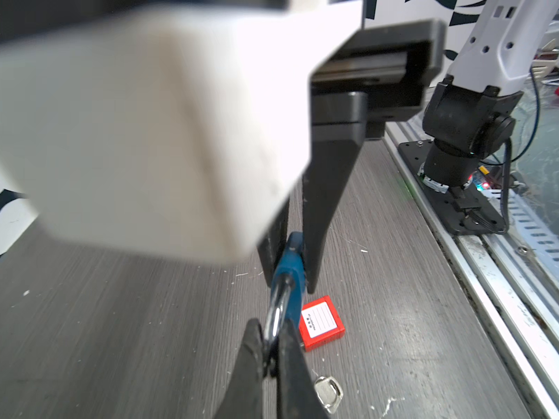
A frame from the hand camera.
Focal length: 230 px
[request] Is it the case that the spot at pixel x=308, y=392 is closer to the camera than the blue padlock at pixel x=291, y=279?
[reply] yep
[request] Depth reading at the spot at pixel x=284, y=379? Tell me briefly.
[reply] The depth of the spot at pixel x=284, y=379 is 6.7 centimeters.
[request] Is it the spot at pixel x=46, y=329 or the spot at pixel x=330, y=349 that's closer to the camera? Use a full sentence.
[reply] Of the two, the spot at pixel x=46, y=329 and the spot at pixel x=330, y=349, the one nearest the camera is the spot at pixel x=330, y=349.
